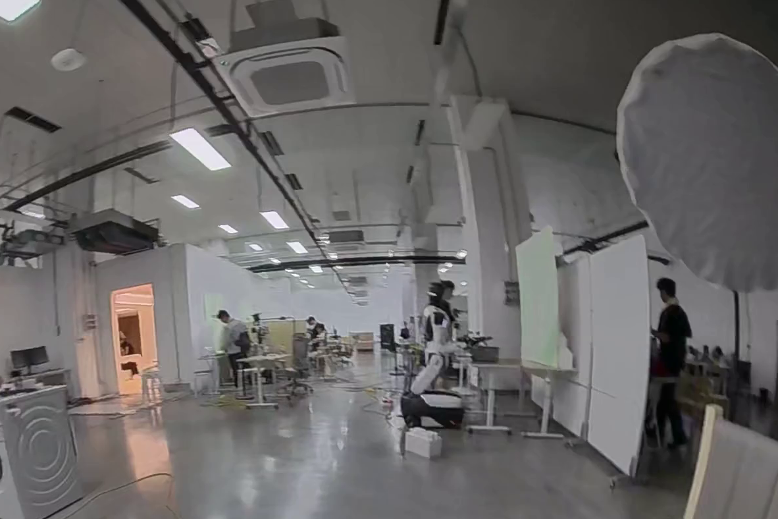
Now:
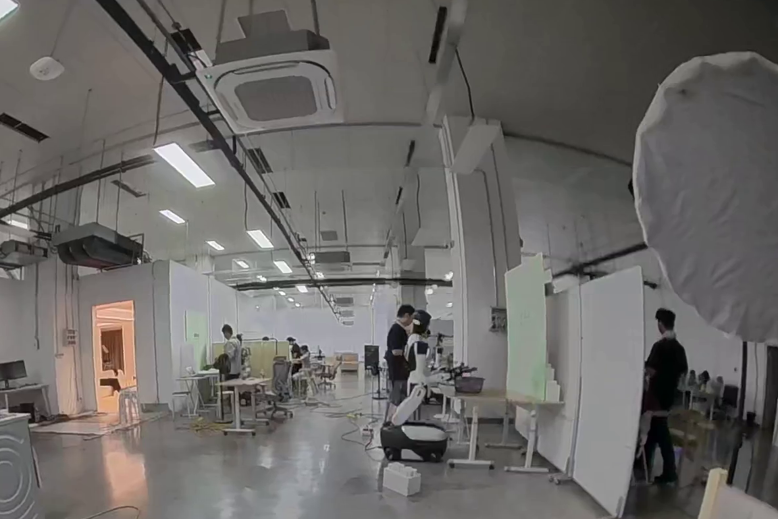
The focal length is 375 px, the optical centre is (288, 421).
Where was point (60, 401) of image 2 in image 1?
[82, 384]
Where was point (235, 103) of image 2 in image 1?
[251, 88]
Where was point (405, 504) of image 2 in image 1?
[427, 465]
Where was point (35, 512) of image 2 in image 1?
[71, 481]
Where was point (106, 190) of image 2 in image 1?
[120, 178]
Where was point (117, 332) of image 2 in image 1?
[134, 317]
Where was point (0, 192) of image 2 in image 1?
[15, 183]
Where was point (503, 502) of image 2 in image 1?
[521, 464]
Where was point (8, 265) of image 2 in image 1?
[25, 254]
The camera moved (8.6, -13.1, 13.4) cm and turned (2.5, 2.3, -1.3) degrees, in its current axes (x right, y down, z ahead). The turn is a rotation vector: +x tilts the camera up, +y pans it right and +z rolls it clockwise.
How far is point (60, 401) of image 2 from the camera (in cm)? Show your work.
Match in image 1: (82, 384)
Lens distortion: too large to triangulate
Depth by eye ~ 629.7 cm
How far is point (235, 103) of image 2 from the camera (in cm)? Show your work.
Match in image 1: (251, 88)
Lens distortion: too large to triangulate
Depth by eye ~ 230.5 cm
